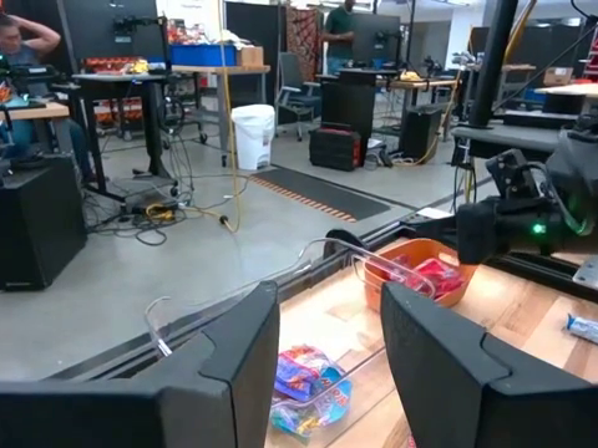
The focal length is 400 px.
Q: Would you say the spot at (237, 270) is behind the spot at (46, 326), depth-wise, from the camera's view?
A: Yep
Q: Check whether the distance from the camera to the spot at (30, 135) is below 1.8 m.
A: Nope
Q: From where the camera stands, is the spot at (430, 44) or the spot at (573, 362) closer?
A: spot at (573, 362)
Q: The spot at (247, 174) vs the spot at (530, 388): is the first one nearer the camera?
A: Nope
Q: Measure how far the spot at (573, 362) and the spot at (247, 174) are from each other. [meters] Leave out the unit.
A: 3.83
